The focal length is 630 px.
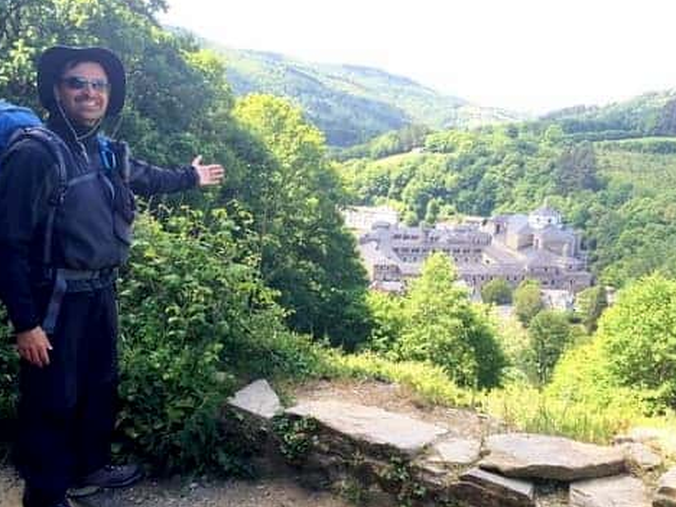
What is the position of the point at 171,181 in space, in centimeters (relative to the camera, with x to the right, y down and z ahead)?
(-90, -39, 348)

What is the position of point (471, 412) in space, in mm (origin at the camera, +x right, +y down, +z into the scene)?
(913, 1084, 4279)

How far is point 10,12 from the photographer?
1402cm

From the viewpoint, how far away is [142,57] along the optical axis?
49.8 feet

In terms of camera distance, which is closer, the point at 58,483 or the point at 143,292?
the point at 58,483

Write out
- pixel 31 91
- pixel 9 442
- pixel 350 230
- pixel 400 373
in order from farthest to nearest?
pixel 350 230 → pixel 31 91 → pixel 400 373 → pixel 9 442

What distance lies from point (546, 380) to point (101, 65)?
35008 mm

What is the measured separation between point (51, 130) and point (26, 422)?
1.36 meters

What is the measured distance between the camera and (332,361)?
5017 millimetres

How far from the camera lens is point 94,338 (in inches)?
127

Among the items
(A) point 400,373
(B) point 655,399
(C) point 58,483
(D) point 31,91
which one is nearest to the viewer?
(C) point 58,483

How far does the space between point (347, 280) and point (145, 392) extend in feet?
57.7

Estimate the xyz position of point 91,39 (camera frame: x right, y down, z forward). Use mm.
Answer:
(-5237, -4552, 13712)

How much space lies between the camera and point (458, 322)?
69.7 feet

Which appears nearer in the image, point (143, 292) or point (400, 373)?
point (143, 292)

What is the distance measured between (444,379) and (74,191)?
13.9ft

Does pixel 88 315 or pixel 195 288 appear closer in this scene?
pixel 88 315

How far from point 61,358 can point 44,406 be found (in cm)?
24

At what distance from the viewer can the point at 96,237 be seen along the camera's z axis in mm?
2904

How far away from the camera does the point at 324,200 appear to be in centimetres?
2131

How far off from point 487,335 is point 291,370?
19744 millimetres

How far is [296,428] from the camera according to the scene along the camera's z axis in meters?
3.61

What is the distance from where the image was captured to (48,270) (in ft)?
9.34
